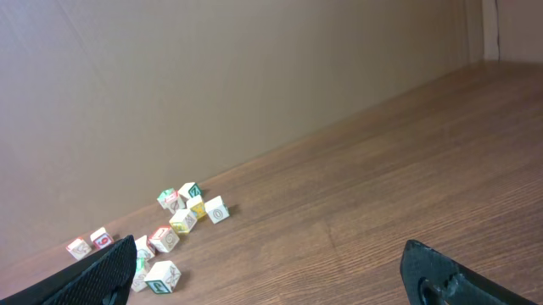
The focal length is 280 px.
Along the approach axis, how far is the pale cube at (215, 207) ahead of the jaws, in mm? Around 308 millimeters to go.
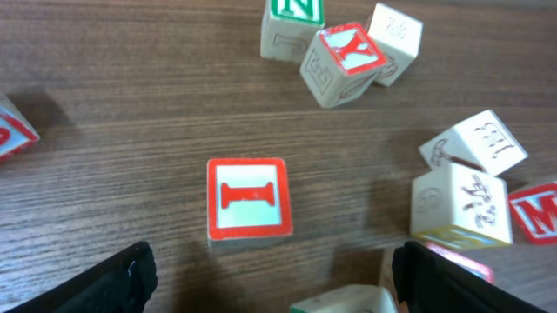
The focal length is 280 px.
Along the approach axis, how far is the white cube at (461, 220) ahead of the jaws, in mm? Around 26 millimeters to go.
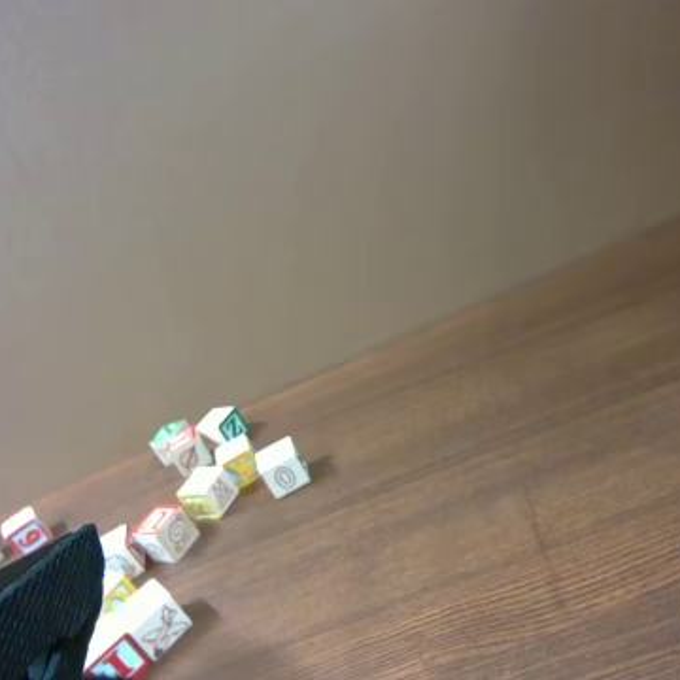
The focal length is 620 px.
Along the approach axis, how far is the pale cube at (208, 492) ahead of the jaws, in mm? Around 308 millimeters to go.
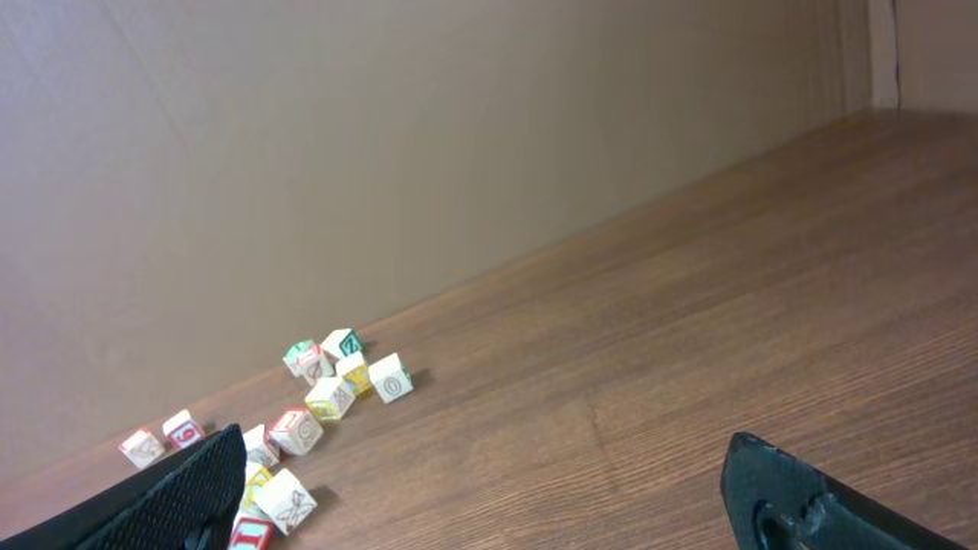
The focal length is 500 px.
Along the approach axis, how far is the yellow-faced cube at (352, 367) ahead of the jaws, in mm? Around 340 millimeters to go.
